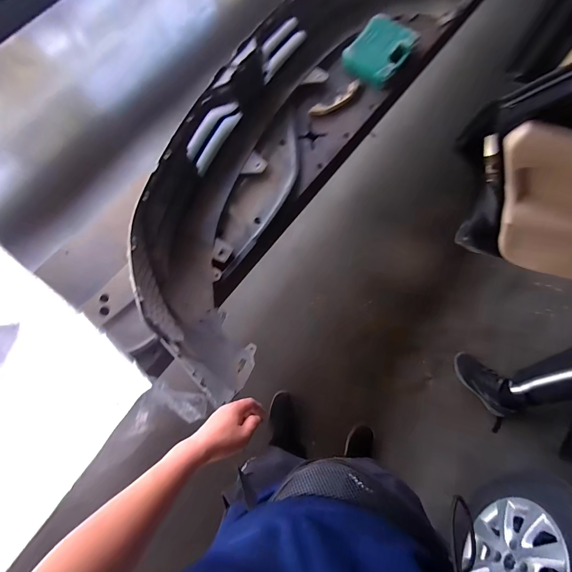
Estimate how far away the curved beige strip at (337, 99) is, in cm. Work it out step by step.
Edges: (309, 115), (360, 83)
Real span ≈ 22.5 cm
Apparent span = sqrt((360 - 309)^2 + (115 - 83)^2) = 60 px
Focal length ≈ 300 px
Distance = focal length * real span / apparent span = 300 * 22.5 / 60 = 112.5 cm
